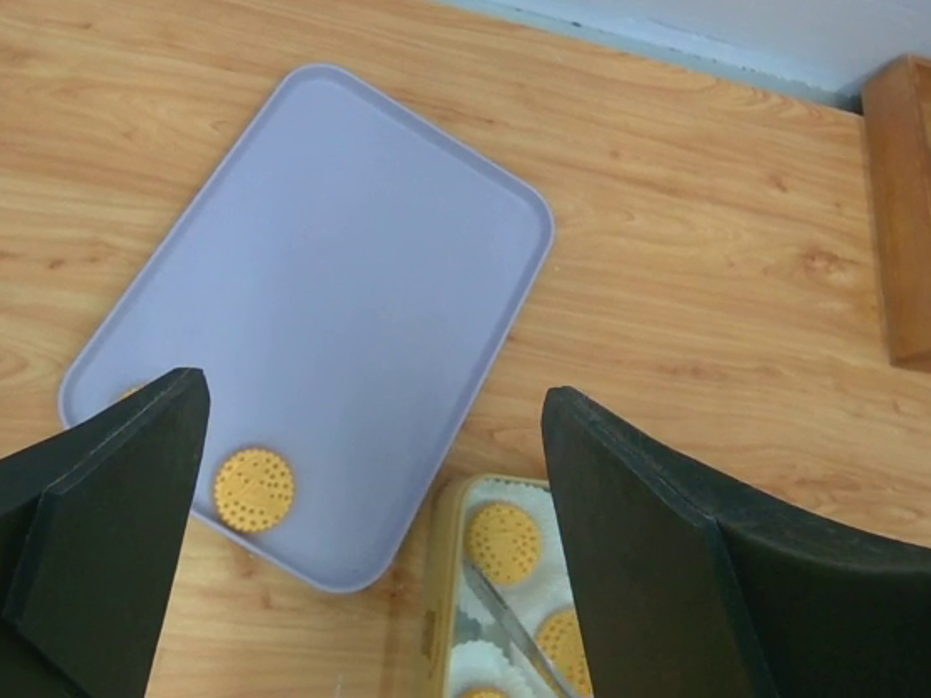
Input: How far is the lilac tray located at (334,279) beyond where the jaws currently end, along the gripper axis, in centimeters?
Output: Close to 23.8cm.
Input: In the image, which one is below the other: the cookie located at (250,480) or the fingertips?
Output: The cookie located at (250,480) appears below the fingertips in the image.
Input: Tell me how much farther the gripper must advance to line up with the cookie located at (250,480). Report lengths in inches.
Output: About 4.3in.
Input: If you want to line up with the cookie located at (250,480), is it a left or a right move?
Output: Left for the cookie located at (250,480).
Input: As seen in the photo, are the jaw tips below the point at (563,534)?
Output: No.
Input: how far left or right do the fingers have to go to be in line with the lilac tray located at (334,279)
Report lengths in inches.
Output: My estimate is 1.2in left.
